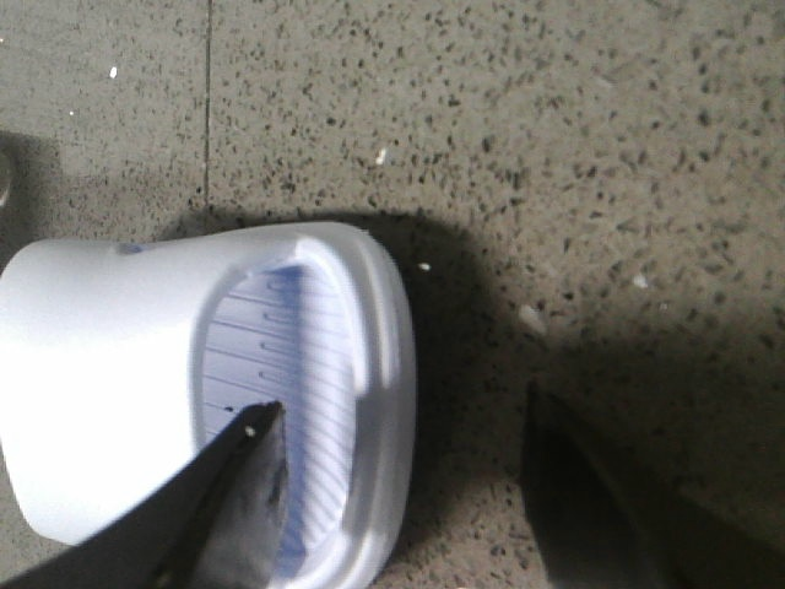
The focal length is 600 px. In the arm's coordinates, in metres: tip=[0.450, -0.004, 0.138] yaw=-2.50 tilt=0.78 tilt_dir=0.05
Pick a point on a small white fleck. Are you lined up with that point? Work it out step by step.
Small white fleck: at (530, 315)
Spot straight below the gripper: (415, 442)
Error right in the image ≈ 0.012 m
Error up in the image ≈ 0.025 m
Image right, in the arm's axes = (cos(yaw), sin(yaw)) = (cos(-2.50), sin(-2.50)) = (-0.801, -0.598)
Image up, in the arm's axes = (-sin(yaw), cos(yaw)) = (0.598, -0.801)
Move = error right × image right + error up × image up = 0.012 × (-0.801, -0.598) + 0.025 × (0.598, -0.801) = (0.005, -0.027) m
New position = tip + move = (0.450, -0.004) + (0.005, -0.027) = (0.455, -0.031) m
Distance to move = √(0.005² + (-0.027)²) = 0.027 m
Lined up (within 0.02 m)? 0.027 ≥ 0.02, so no
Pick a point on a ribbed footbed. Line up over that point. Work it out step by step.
Ribbed footbed: at (276, 334)
Spot straight below the gripper: (415, 442)
Error right in the image ≈ -0.044 m
Error up in the image ≈ 0.022 m
Image right, in the arm's axes = (cos(yaw), sin(yaw)) = (cos(-2.50), sin(-2.50)) = (-0.801, -0.598)
Image up, in the arm's axes = (-sin(yaw), cos(yaw)) = (0.598, -0.801)
Move = error right × image right + error up × image up = -0.044 × (-0.801, -0.598) + 0.022 × (0.598, -0.801) = (0.048, 0.009) m
New position = tip + move = (0.450, -0.004) + (0.048, 0.009) = (0.498, 0.005) m
Distance to move = √(0.048² + 0.009²) = 0.049 m
Lined up before the move (within 0.02 m)? 0.049 ≥ 0.02, so no
